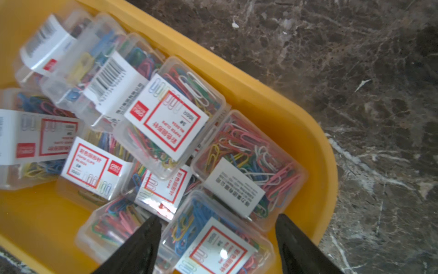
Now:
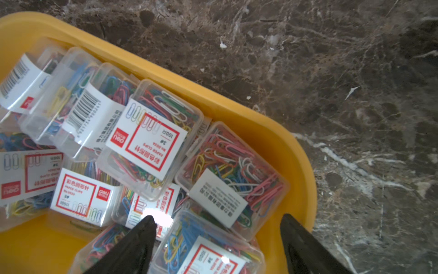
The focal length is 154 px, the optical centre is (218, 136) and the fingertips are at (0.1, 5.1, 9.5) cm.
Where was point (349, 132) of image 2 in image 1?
[355, 125]
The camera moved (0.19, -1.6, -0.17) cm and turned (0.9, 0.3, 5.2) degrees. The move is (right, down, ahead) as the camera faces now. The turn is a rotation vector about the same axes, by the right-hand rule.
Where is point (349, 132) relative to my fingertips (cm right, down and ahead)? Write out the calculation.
Match in image 1: (355, 125)
Lens distortion: small
Without the rotation = (355, 125) rotated by (-0.9, -0.3, -5.2) degrees = (352, 115)
Parallax in y = 115 − 132 = -17 px
Pixels from centre = 115 − 136 = -21 px
Depth = (focal length × move down − pixels from centre × move ahead) / parallax = (154 × (-1.6) − (-21) × (-0.17)) / (-17) = (-246.4 − 3.57) / (-17) = -249.97 / (-17) = 14.7 cm
Right of the camera = (x − centre x) × depth / focal length = (349 − 218) × 14.7 / 154 = 12.5 cm
Down from the camera = (y − centre y) × depth / focal length = (132 − 136) × 14.7 / 154 = -0.4 cm
From the fingertips = (right, down, depth) − fingertips = (12.5, -0.4, 14.7) − (0.1, 5.1, 9.5) = (12.4, -5.5, 5.2) cm
If I closed now, would that point be between the fingertips? no
